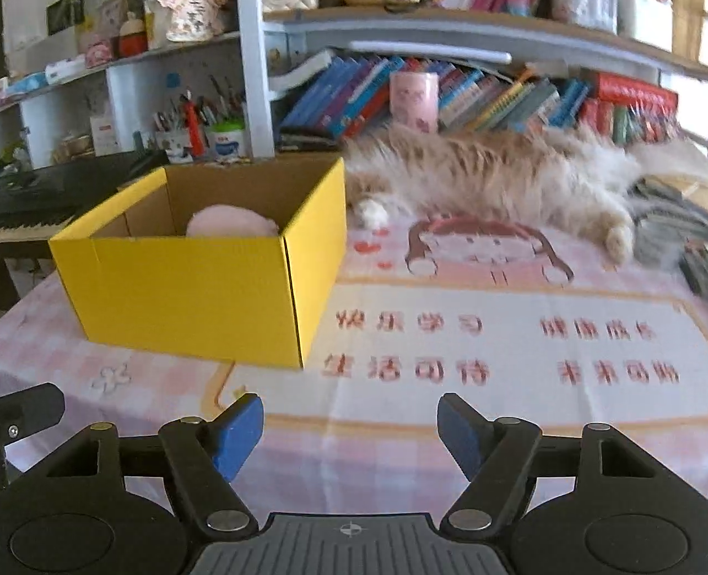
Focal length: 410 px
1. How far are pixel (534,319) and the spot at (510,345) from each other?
~5.1 centimeters
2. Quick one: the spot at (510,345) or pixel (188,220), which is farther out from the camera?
My answer is pixel (188,220).
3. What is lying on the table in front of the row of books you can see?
A fluffy, long-haired cat is lying on the table in front of the books.
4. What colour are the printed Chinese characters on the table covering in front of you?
The printed characters are red.
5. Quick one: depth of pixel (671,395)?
Close to 27.2 centimeters.
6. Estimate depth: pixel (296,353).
31.6 centimeters.
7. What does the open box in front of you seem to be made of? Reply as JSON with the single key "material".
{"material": "cardboard"}
